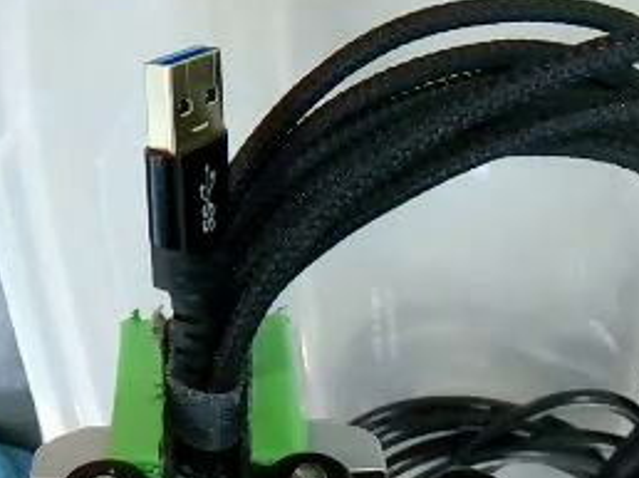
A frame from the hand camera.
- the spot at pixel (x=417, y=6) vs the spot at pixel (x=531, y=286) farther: The spot at pixel (x=531, y=286)
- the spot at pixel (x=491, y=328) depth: 30.8 cm
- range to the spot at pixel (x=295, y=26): 25.5 cm
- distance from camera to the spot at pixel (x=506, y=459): 28.9 cm
